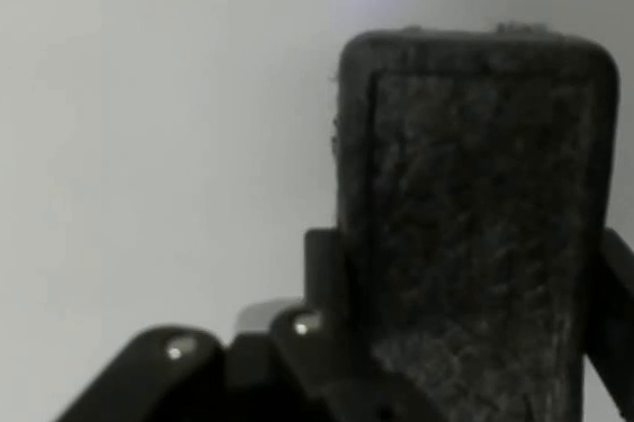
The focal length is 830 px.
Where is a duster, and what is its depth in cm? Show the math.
Position in the image: (481, 173)
Opposite edges: (339, 228), (593, 249)
Span in the image = sqrt((593 - 339)^2 + (249 - 228)^2) = 255 px
Physical span ≈ 4.6 cm
Depth = focal length * physical span / span in the image = 830 * 4.6 / 255 = 15.0 cm
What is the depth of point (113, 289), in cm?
25.6
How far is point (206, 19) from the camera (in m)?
0.243
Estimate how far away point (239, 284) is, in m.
0.257
